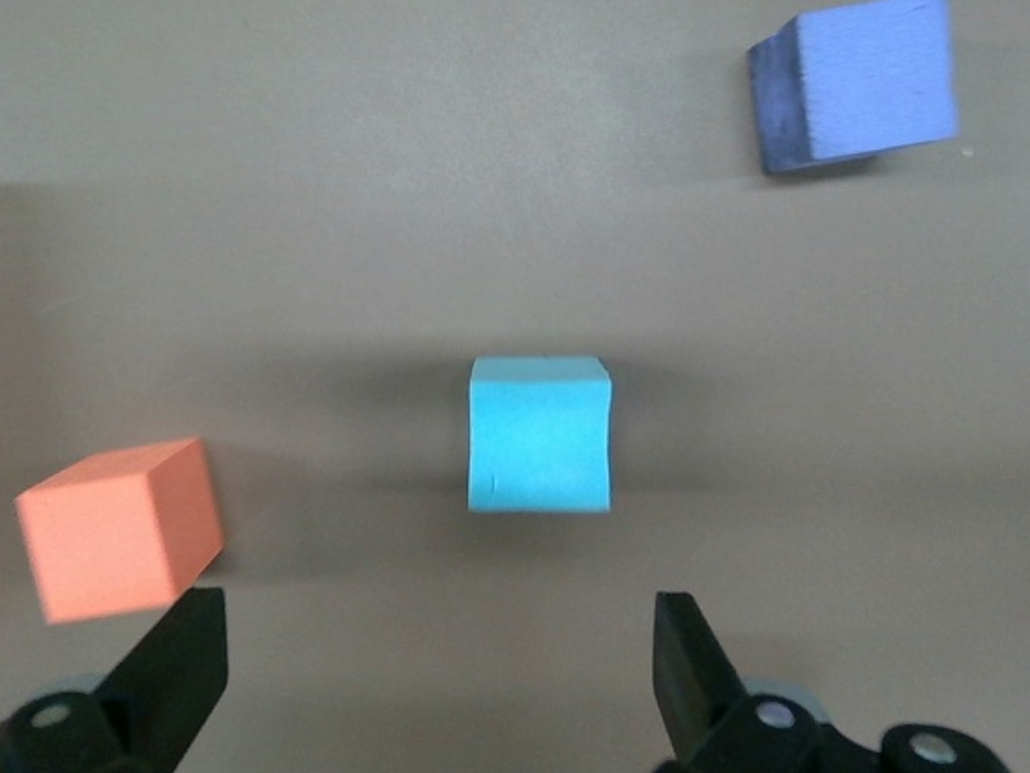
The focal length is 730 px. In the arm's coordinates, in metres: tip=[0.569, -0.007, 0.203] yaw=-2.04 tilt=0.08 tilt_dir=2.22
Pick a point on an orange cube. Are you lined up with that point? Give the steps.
Orange cube: pixel (120, 530)
Spot straight below the gripper: (476, 424)
Offset right in the image ~ -0.159 m
Offset up in the image ~ -0.047 m
Image right, in the arm's axes = (cos(yaw), sin(yaw)) = (cos(-2.04), sin(-2.04)) = (-0.452, -0.892)
Image up, in the arm's axes = (-sin(yaw), cos(yaw)) = (0.892, -0.452)
Move = offset right * image right + offset up * image up = -0.159 * (-0.452, -0.892) + (-0.047) * (0.892, -0.452) = (0.030, 0.163) m
Goal = tip + move = (0.569, -0.007) + (0.030, 0.163) = (0.599, 0.156) m
Length of the move = sqrt(0.030**2 + 0.163**2) = 0.166 m
Lined up (within 0.02 m)? 0.166 >= 0.02, so no
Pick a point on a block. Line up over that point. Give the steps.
Block: pixel (538, 431)
Spot straight below the gripper: (476, 424)
Offset right in the image ~ 0.026 m
Offset up in the image ~ -0.003 m
Image right, in the arm's axes = (cos(yaw), sin(yaw)) = (cos(-2.04), sin(-2.04)) = (-0.452, -0.892)
Image up, in the arm's axes = (-sin(yaw), cos(yaw)) = (0.892, -0.452)
Move = offset right * image right + offset up * image up = 0.026 * (-0.452, -0.892) + (-0.003) * (0.892, -0.452) = (-0.014, -0.022) m
Goal = tip + move = (0.569, -0.007) + (-0.014, -0.022) = (0.555, -0.029) m
Length of the move = sqrt((-0.014)**2 + (-0.022)**2) = 0.026 m
Lined up before moving (within 0.02 m)? 0.026 >= 0.02, so no
